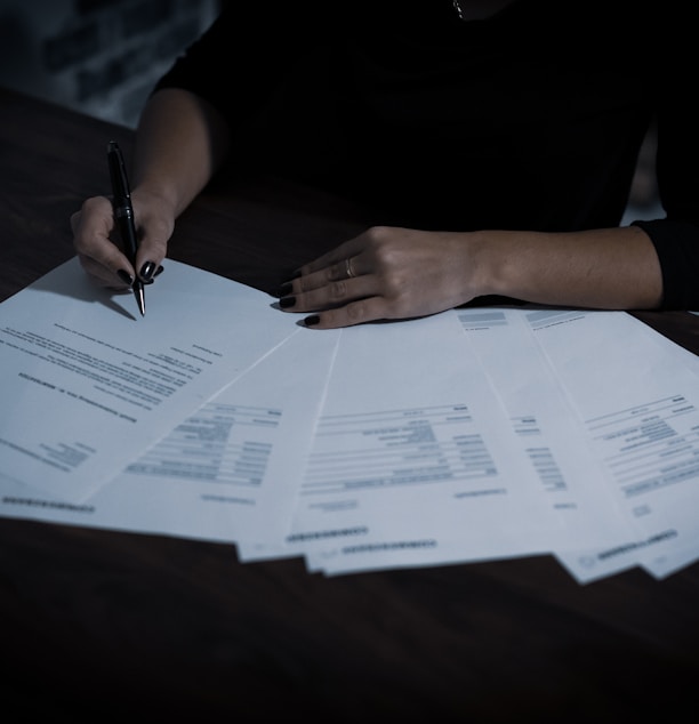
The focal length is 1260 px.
Q1. Please report the distance between the lens and the white sheet of paper at pixel (x=533, y=437). Give it in cm.
A1. About 93.0 centimetres.

Q2. Which is the more faraway one, the white paper at pixel (x=416, y=456) or the black pen at pixel (x=126, y=214)?
A2. The black pen is more distant.

Q3. From this vantage point, how far off is the point at (x=434, y=209)? Give it in cm.
A3. Roughly 130.2 centimetres.

Q4. How far back from the lens is the pen clip? Give it in cm.
A4. Somewhere near 106.2 centimetres.

Q5. Determine the distance from the white paper at pixel (x=416, y=456) to the pen clip at pixel (x=118, y=174). Give it in cm.
A5. roughly 36.6 centimetres

Q6. the camera and the point at (x=417, y=500) less than 140 centimetres apart? (Y/N)
A6. Y

